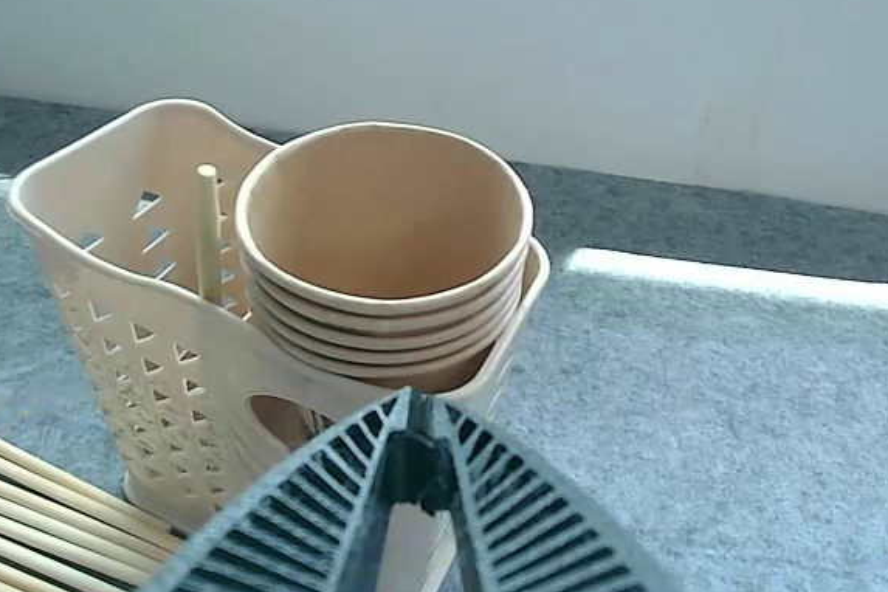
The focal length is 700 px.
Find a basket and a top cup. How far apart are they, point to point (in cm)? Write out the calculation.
Basket: at (205, 402), depth ~ 21.1 cm
Top cup: at (374, 219), depth ~ 21.5 cm
Offset in the image plane ~ 7.5 cm
Depth offset = 21.5 - 21.1 = 0.4 cm
Distance = sqrt(offset in the image plane**2 + depth offset**2) = sqrt(7.5**2 + 0.4**2) = 7.5 cm
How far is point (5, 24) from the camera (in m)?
0.472
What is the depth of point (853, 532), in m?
0.336
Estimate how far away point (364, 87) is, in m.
0.499
